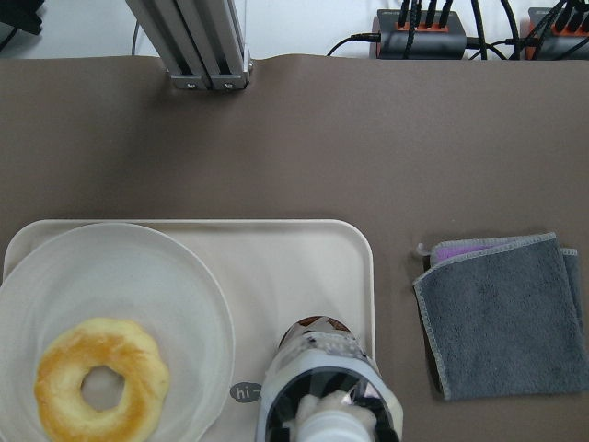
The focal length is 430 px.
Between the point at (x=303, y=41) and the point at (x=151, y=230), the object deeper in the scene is the point at (x=303, y=41).
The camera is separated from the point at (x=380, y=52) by 47.0 cm.
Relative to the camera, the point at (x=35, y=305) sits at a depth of 35.1 cm.
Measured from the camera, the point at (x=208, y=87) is 38.1 cm away.
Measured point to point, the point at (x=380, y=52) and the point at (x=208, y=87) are 20.4 cm apart.
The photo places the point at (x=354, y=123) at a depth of 38.0 cm.
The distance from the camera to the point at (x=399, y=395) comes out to 34.8 cm.
